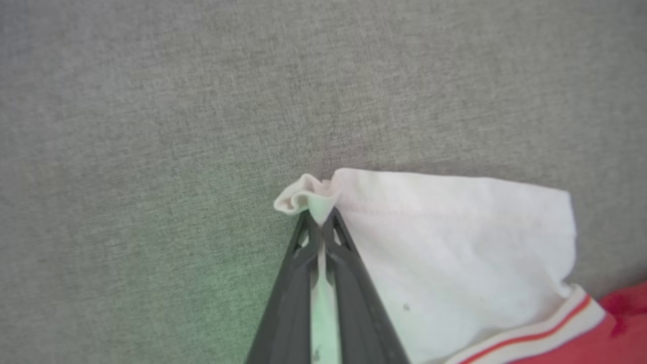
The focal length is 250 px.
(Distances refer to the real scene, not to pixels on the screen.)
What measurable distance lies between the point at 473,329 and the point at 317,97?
13.3 cm

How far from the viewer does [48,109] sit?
0.345ft

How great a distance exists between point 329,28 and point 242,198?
0.291 feet

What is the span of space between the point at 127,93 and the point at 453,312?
0.18 metres

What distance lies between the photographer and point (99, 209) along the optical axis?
0.354 feet

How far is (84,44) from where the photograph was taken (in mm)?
106

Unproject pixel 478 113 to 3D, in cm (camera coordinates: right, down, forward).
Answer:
(7.8, -3.0, 12.3)

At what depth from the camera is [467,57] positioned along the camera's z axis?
0.12 metres

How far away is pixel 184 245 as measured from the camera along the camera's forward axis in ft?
0.36

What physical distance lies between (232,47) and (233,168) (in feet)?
0.18

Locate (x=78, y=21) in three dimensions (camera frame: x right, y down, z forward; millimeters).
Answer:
(-110, -68, 105)

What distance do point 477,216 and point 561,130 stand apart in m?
0.07

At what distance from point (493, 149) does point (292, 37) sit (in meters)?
0.11

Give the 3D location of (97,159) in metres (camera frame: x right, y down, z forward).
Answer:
(-0.100, -0.006, 0.107)

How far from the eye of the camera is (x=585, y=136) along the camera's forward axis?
125 mm

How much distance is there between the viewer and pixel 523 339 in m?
0.12

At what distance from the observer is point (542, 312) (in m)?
0.12

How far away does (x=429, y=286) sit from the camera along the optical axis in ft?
0.37
